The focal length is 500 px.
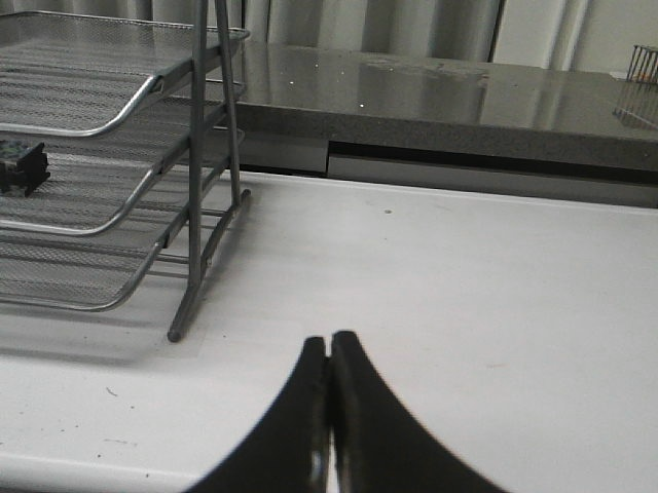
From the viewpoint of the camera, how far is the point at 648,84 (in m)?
1.088

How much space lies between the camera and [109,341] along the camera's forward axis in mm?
381

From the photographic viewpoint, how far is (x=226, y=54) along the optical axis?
46.4 cm

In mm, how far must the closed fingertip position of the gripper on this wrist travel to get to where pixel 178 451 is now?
229

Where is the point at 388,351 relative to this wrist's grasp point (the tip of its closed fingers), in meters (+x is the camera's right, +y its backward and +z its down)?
(0.046, -0.278, 0.059)

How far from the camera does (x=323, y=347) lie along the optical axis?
10.8 centimetres

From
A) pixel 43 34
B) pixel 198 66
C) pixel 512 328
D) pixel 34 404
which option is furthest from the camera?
pixel 43 34

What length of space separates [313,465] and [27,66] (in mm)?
551

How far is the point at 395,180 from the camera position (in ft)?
2.287

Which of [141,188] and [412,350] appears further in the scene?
[412,350]

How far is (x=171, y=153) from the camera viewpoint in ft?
1.198

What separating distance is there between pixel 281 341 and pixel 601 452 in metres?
0.229

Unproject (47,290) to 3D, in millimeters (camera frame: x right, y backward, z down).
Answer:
(-227, -417, 45)

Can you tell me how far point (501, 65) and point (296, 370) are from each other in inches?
48.16

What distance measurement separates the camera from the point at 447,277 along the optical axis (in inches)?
19.63

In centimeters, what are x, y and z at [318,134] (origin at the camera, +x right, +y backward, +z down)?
(-1.0, -66.6, -13.2)

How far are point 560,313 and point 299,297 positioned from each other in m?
0.235

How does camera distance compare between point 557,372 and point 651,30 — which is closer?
point 557,372

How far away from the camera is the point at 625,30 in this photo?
45.94 inches

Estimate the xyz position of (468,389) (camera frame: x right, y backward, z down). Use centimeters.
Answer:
(10.2, -36.5, 11.1)

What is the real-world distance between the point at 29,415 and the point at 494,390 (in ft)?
1.012

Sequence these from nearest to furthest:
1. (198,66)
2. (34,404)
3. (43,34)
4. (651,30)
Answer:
(34,404), (198,66), (43,34), (651,30)

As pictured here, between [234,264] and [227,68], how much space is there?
185 mm

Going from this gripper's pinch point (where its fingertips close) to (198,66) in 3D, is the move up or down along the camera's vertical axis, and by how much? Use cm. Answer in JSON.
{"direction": "up", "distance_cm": 15.9}

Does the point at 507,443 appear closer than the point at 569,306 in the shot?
Yes

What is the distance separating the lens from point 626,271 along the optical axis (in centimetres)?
53.8

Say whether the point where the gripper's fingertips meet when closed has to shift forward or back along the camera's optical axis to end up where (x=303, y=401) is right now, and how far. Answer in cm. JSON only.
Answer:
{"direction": "back", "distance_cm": 3.3}
